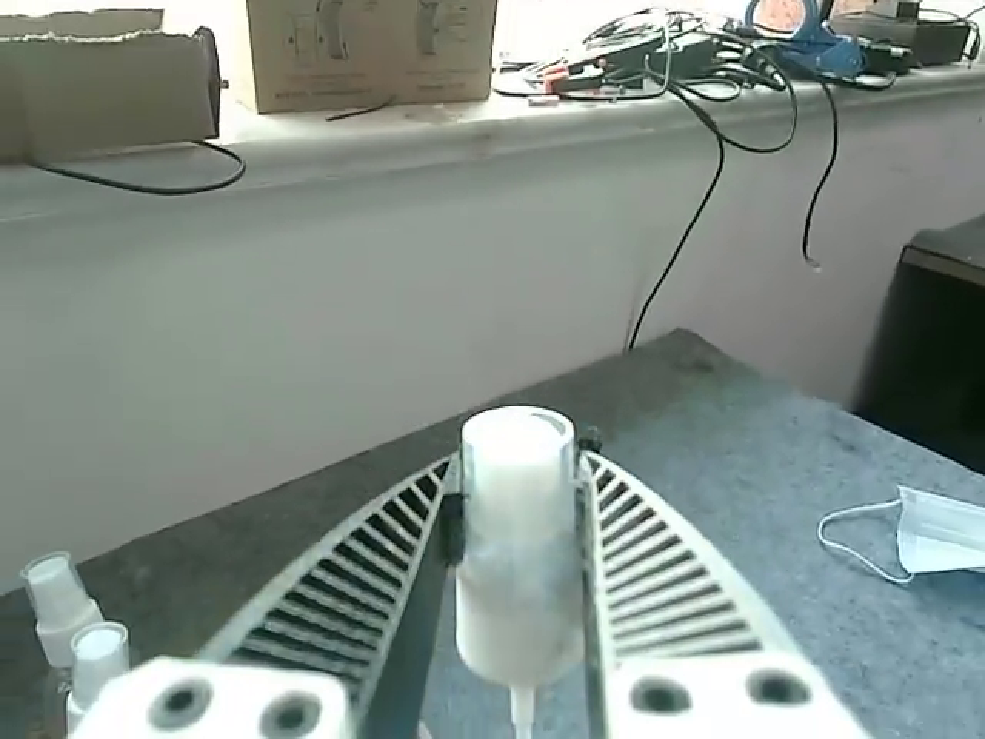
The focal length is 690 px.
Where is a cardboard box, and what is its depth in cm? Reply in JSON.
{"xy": [310, 54], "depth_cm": 45.3}
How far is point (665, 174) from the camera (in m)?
0.66
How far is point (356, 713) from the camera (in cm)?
7.9
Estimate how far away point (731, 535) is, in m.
0.50
